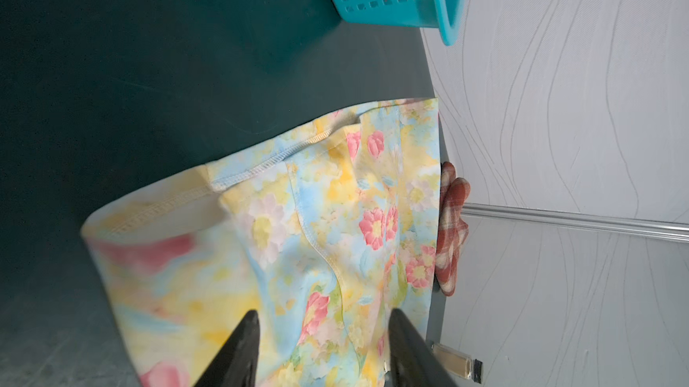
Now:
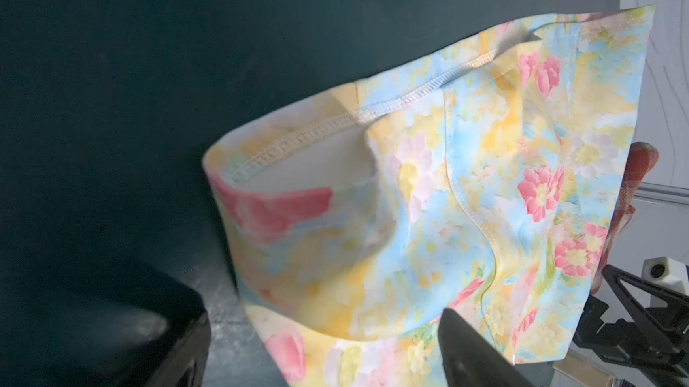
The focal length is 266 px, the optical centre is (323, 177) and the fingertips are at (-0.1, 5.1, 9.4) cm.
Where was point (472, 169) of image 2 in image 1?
[321, 215]
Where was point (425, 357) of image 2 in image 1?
[295, 377]
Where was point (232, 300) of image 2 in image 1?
[96, 357]
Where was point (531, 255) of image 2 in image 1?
[369, 276]
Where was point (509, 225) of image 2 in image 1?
[351, 254]
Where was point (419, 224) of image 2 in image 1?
[277, 263]
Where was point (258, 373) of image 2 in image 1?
out of view
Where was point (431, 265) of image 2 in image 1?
[288, 294]
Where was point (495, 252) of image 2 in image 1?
[337, 276]
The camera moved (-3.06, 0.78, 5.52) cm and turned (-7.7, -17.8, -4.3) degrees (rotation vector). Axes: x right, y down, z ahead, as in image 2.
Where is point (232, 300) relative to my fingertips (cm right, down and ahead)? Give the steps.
Match in image 1: (96, 357)
Lens distortion: small, but non-square pixels can throw off triangulation
Depth by eye ≈ 10.0 cm
Right of the camera ≈ -3.4 cm
Down from the camera ≈ 4.3 cm
From the fingertips = (right, down, depth) − fingertips = (-3.4, 4.3, 10.0) − (-0.1, 5.1, 9.4) = (-3.3, -0.8, 0.6) cm
Between the fingers? maybe
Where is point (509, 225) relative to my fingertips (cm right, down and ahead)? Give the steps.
Match in image 1: (351, 254)
Lens distortion: small
With the camera's turn undone = (351, 254) rotated by (7.7, 17.8, 4.3) degrees = (433, 226)
Shift in x = 433 − 509 = -76 px
Pixels from centre = 433 − 323 = 110 px
Depth = (focal length × move right − pixels from centre × move ahead) ÷ shift = (266 × (-3.06) − 110 × 5.52) ÷ (-76) = (-813.96 − 607.2) ÷ (-76) = -1421.16 ÷ (-76) = 18.7 cm
Right of the camera ≈ 13.1 cm
Down from the camera ≈ 3.2 cm
From the fingertips = (right, down, depth) − fingertips = (13.1, 3.2, 18.7) − (-0.1, 5.1, 9.4) = (13.2, -1.9, 9.3) cm
Between the fingers? no
